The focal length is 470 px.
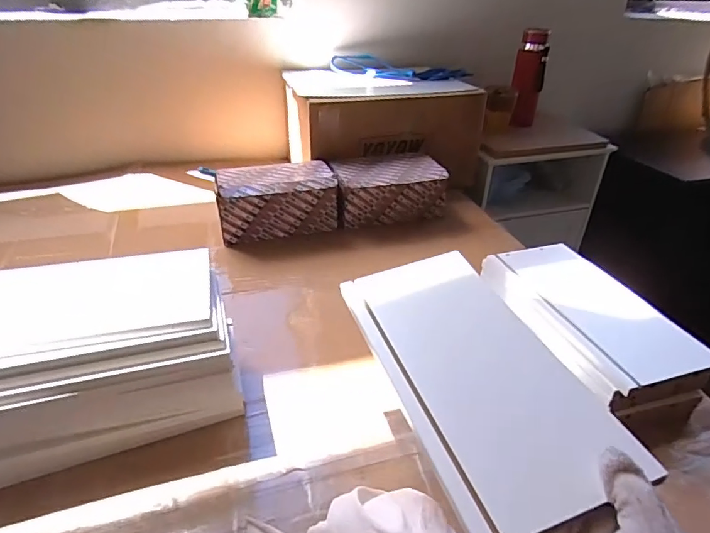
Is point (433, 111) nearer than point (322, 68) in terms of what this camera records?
Yes

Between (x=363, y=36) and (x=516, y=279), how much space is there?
998 millimetres

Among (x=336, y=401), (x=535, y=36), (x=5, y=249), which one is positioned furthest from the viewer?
(x=535, y=36)

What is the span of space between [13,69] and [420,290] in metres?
1.26

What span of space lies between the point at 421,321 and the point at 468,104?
79.5 centimetres

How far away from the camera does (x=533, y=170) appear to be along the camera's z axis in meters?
1.45

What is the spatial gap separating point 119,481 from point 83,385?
135 mm

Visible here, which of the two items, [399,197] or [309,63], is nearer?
[399,197]

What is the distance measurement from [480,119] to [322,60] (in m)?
0.48

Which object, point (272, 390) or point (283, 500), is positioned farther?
point (272, 390)

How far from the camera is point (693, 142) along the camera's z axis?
182.3 centimetres

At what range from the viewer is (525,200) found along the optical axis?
1.47m

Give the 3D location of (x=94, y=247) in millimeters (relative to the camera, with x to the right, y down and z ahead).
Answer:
(-514, -37, 936)

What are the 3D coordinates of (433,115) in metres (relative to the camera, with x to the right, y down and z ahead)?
(0.186, -0.359, 1.131)

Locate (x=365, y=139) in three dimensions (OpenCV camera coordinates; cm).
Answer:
(2.5, -29.3, 109.1)

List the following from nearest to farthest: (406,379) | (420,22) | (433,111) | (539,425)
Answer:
(406,379) < (539,425) < (433,111) < (420,22)

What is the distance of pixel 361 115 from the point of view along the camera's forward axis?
106.4 cm

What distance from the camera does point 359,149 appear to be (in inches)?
43.04

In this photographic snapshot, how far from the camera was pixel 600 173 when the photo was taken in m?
1.39

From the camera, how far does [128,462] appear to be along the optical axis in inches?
21.29

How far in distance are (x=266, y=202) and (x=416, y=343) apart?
1.650 ft

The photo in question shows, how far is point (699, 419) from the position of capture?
0.60 meters

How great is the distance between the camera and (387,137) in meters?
1.11
